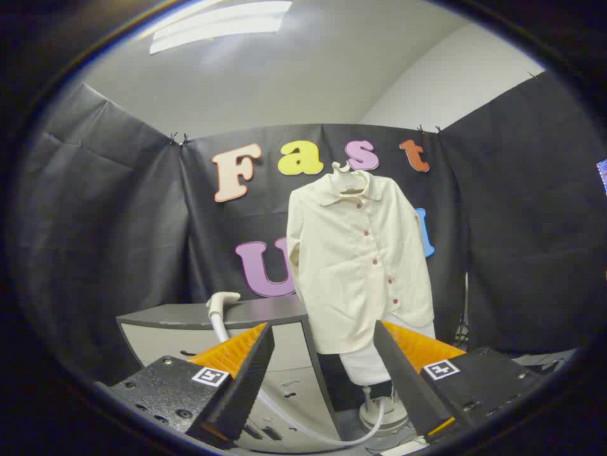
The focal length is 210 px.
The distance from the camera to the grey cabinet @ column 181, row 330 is 330mm.
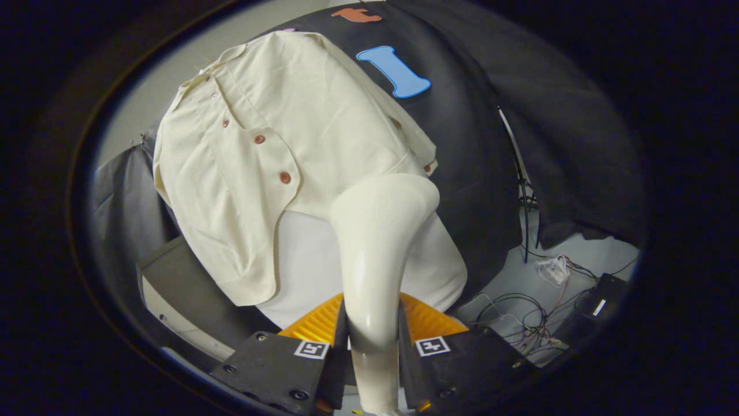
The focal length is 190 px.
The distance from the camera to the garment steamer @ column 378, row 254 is 114mm.
